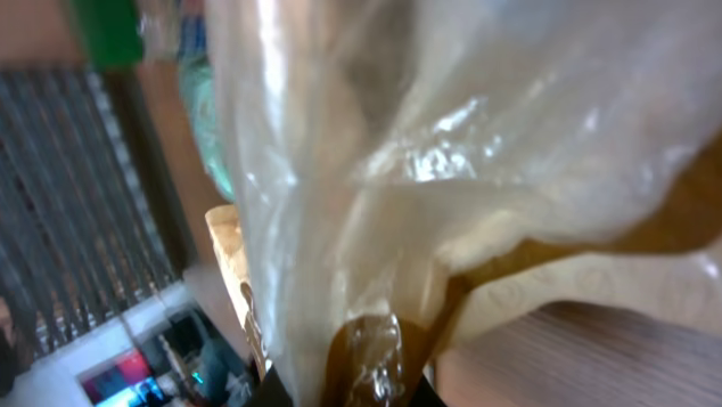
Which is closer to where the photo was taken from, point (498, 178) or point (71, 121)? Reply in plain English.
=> That would be point (498, 178).
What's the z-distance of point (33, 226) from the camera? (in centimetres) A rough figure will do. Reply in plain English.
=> About 45 cm.
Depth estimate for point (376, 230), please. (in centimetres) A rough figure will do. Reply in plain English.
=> About 12 cm.
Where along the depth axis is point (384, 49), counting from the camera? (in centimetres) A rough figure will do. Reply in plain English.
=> 13 cm from the camera.
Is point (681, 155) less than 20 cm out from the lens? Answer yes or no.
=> Yes.
